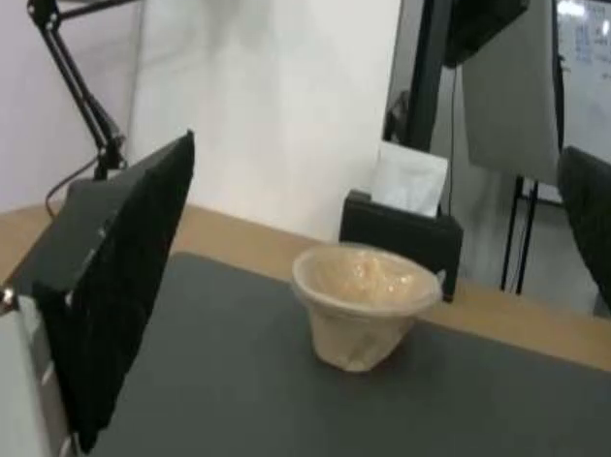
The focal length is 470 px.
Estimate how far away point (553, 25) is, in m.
1.781
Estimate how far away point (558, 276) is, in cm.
293.4
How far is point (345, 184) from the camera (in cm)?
94.3
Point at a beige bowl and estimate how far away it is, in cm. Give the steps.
Position in the image: (366, 329)
Edge pixels: (306, 251), (401, 338)
Size in pixels = √((401 − 306)² + (338 − 251)²) = 129 px
True size ≈ 13.2 cm
Distance from the camera = focal length × true size / size in pixels = 470 × 13.2 / 129 = 48.1 cm
